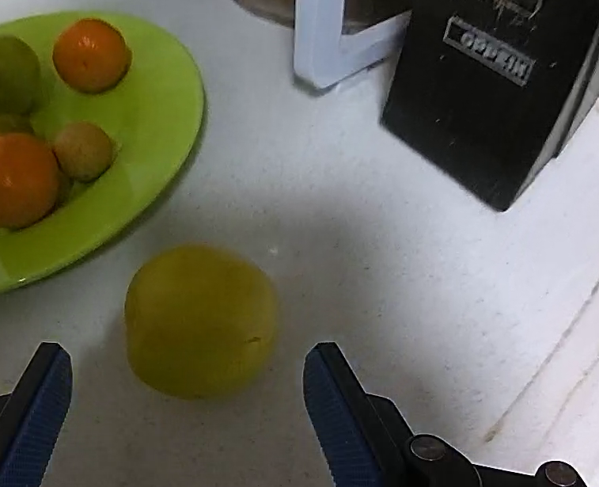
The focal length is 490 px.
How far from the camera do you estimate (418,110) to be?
228 mm

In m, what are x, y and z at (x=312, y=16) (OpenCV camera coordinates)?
(0.010, -0.104, 0.210)

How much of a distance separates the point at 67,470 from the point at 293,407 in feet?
0.268

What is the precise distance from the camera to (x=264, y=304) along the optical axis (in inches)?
5.74

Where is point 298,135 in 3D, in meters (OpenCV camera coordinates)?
(0.001, -0.055, 0.245)

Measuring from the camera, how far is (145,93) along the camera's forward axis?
23.7cm

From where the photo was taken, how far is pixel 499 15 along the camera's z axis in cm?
17.3

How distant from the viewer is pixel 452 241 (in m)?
0.214

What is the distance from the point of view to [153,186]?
0.628 ft

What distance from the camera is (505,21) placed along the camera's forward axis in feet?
0.570

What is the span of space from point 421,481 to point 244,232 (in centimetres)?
14.5

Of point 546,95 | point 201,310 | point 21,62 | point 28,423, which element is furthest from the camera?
point 21,62

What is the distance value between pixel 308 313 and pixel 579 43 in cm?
15.2

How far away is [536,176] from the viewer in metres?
0.235

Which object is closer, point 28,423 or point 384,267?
point 28,423

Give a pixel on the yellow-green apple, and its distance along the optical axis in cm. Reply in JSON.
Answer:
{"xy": [199, 319], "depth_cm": 13.5}

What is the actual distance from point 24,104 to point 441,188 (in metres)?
0.218

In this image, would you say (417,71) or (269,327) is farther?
(417,71)
